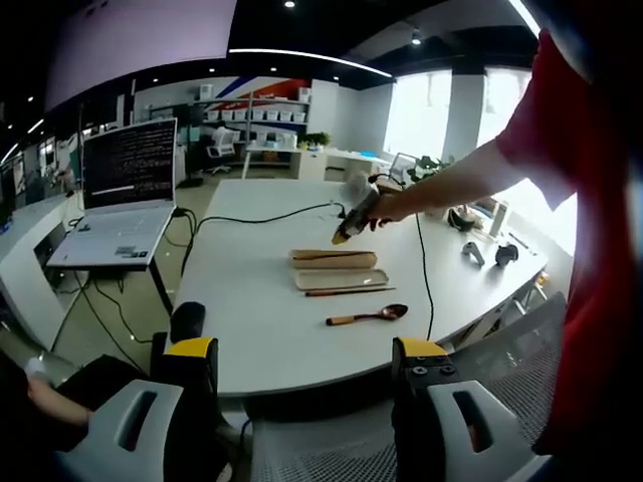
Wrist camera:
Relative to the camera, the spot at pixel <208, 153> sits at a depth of 4644 mm.
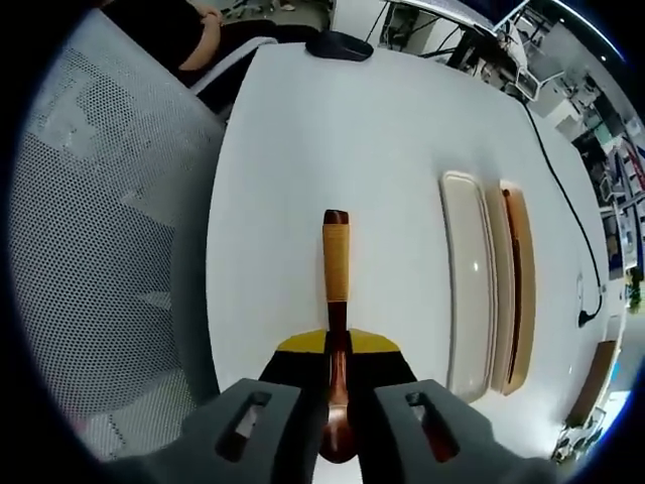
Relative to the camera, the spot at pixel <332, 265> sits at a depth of 130 mm.
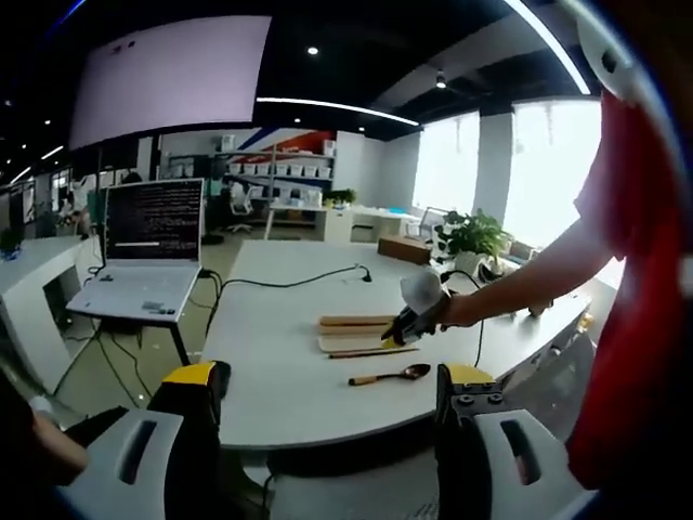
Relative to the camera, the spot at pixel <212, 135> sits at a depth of 3865 mm.
